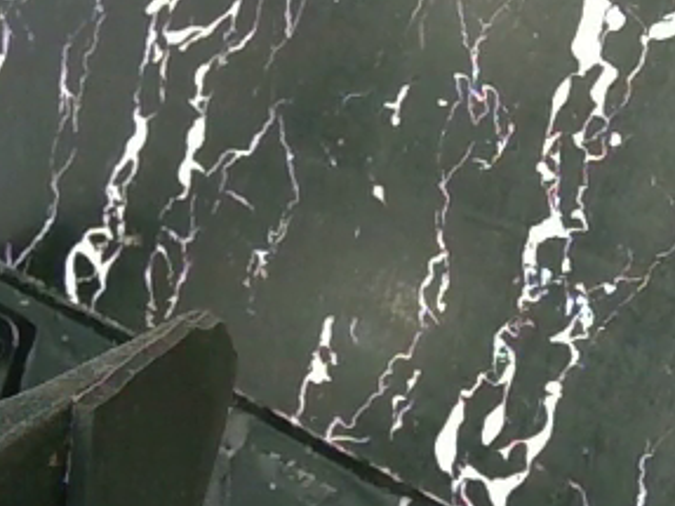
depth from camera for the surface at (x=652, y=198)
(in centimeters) about 33.5 centimeters
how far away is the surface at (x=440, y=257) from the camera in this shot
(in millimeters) about 383 millimeters
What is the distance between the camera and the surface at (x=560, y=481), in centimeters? about 34.9 centimeters
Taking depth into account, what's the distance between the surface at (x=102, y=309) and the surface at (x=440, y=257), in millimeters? about 172 millimeters
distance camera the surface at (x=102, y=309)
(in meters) about 0.482 meters
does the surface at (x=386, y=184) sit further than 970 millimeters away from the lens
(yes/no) no
